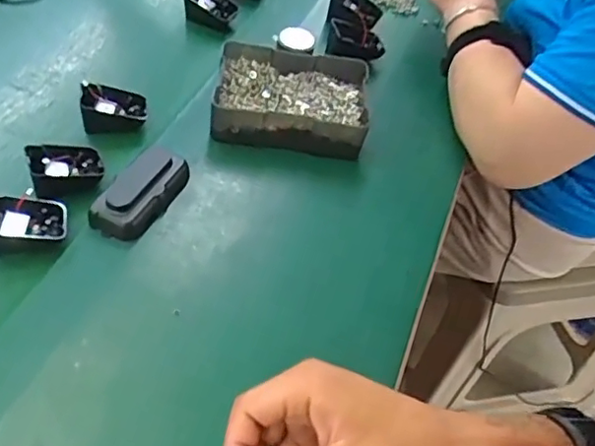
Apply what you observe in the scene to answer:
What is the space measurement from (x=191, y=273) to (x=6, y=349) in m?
0.161

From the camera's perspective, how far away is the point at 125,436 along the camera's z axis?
0.406m

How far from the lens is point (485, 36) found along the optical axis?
0.665 metres

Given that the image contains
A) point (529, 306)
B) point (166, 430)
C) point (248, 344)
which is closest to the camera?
point (166, 430)

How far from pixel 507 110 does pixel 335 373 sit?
0.421m

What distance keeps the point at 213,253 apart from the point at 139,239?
6.7 cm

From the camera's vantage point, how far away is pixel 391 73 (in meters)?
0.732

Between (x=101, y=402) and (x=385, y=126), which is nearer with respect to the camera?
(x=101, y=402)

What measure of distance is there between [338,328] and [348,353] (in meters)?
0.024

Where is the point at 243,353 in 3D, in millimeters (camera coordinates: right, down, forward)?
(-46, 110, 479)

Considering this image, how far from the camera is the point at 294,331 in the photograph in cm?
50.2

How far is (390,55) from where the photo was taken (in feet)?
2.439

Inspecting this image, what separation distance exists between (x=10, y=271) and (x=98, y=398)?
0.492 feet

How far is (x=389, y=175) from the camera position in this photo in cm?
61.2

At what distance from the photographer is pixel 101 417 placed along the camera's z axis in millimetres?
407

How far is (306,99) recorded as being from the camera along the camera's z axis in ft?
2.107

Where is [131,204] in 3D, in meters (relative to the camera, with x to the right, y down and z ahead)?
(-0.149, -0.016, 0.507)

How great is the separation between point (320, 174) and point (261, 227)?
95 mm

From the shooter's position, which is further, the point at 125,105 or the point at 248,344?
the point at 125,105

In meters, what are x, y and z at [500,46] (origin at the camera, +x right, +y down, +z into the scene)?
(0.213, -0.187, 0.658)

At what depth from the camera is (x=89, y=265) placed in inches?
18.90

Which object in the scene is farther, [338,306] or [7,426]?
[338,306]

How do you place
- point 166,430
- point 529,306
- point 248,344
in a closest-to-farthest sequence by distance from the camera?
point 166,430, point 248,344, point 529,306
